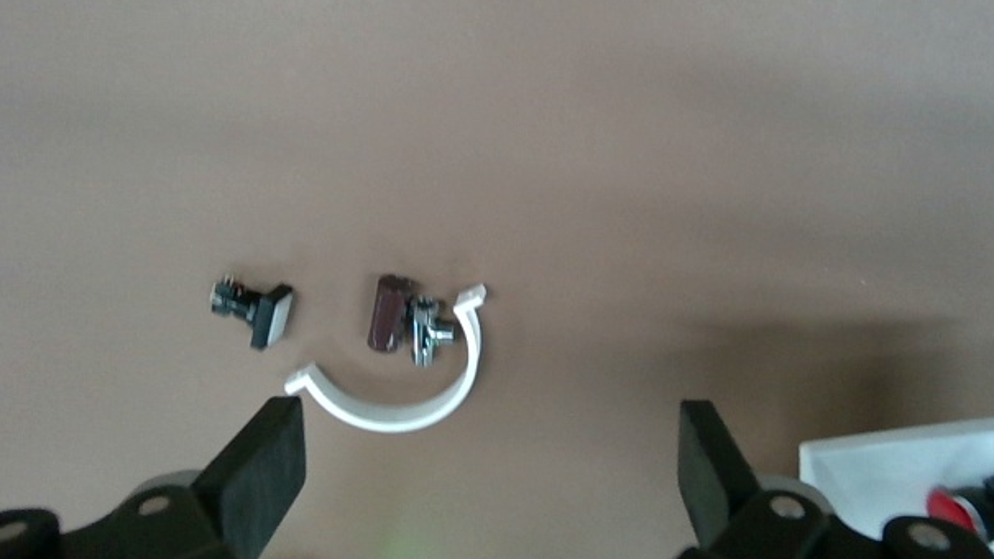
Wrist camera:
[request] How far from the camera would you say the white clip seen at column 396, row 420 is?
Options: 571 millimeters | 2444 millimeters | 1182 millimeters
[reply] 571 millimeters
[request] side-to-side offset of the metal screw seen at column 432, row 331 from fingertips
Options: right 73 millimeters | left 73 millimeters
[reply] left 73 millimeters
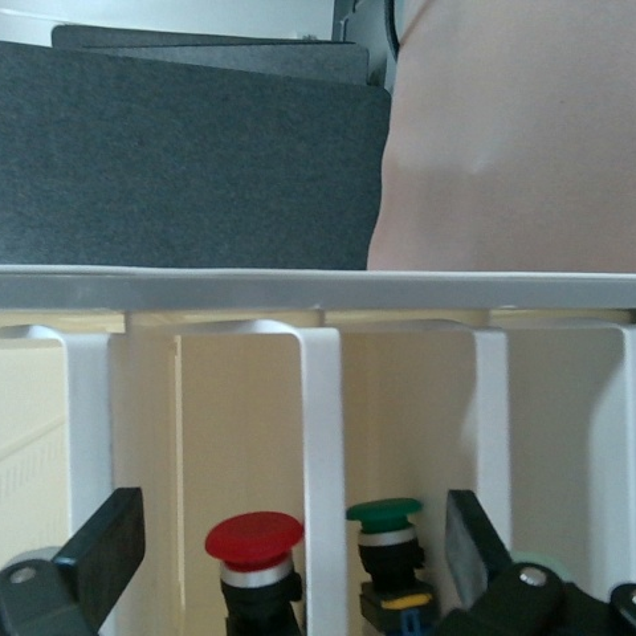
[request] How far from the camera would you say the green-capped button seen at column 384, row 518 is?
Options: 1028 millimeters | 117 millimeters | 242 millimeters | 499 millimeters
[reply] 242 millimeters
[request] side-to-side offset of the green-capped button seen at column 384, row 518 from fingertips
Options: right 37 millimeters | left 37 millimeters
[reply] right 37 millimeters
